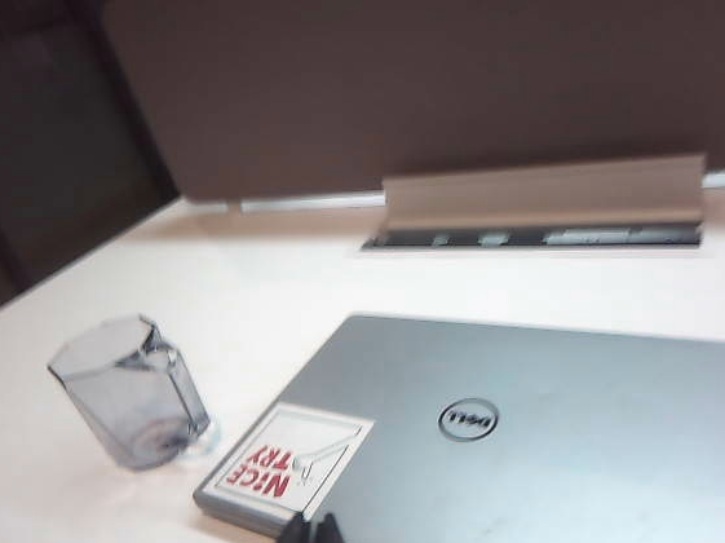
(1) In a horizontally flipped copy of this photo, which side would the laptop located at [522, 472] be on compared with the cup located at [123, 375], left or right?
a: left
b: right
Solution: a
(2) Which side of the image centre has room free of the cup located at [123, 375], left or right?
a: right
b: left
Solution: a
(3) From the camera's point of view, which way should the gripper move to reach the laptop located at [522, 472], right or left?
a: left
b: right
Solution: b
